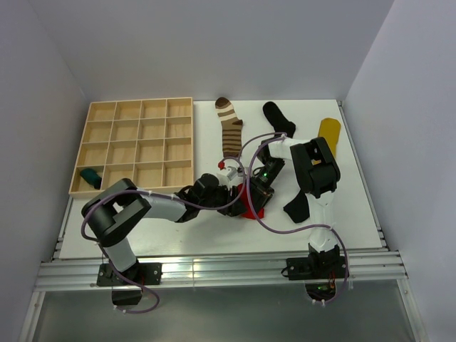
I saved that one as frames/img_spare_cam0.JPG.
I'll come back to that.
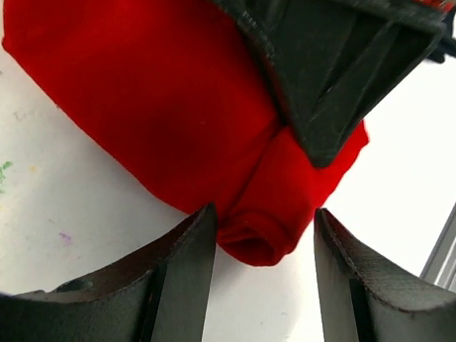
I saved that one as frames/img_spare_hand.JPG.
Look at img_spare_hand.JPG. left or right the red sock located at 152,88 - left
